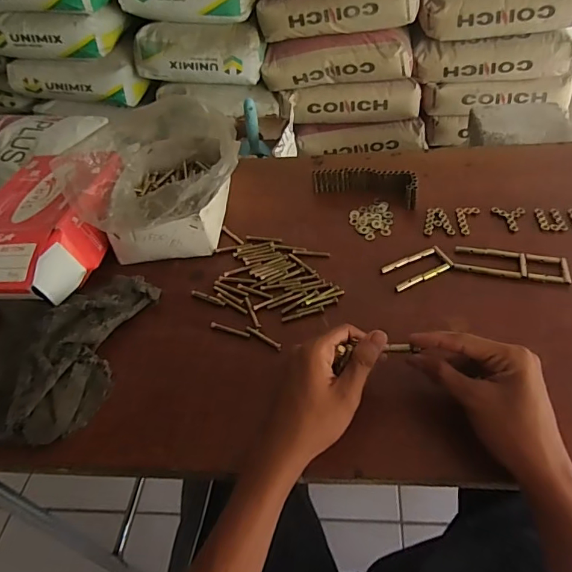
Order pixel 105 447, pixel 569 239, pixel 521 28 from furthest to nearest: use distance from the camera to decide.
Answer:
1. pixel 521 28
2. pixel 569 239
3. pixel 105 447

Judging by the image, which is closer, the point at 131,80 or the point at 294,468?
the point at 294,468

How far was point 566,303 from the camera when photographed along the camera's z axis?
0.48 metres

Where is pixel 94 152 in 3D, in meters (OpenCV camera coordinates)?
(-0.259, -0.187, 0.609)

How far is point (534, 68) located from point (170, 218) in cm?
106.8

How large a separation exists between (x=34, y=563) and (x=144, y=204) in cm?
81.1

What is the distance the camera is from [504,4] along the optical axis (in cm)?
96.4

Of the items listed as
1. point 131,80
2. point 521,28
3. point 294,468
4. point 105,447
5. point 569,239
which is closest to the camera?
point 294,468

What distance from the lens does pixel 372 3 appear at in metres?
0.99

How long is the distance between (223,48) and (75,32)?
14.79 inches

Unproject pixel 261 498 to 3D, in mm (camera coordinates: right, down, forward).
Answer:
(-17, 156, 377)

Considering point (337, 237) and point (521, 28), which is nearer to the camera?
point (337, 237)

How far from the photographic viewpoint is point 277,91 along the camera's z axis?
119.6 centimetres

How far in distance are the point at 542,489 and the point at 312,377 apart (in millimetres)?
184

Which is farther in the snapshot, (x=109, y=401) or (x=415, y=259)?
(x=415, y=259)

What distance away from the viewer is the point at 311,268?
55.8 cm

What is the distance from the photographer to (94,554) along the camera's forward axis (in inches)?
35.40

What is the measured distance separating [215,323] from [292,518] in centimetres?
29.0

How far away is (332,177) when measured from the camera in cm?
63.7

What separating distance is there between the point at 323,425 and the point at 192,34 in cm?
108.2

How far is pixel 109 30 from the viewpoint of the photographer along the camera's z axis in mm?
1123

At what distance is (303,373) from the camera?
400 mm

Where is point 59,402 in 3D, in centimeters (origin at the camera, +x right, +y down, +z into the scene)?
(-21.5, 10.4, 47.2)
